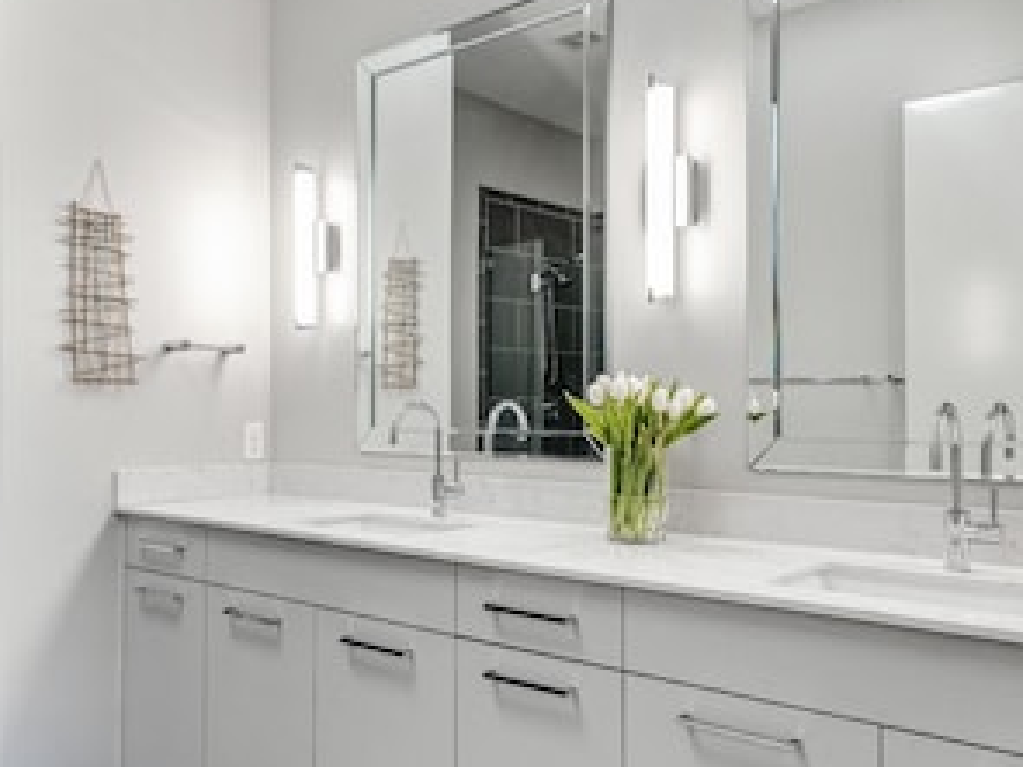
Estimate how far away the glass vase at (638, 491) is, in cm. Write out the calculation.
Edges: (638, 450), (638, 544)
Physical size ~ 20.7 cm
Size in pixels = 544 - 450 = 94 px
Focal length ~ 1000 px
Depth = focal length * physical size / size in pixels = 1000 * 20.7 / 94 = 220.2 cm
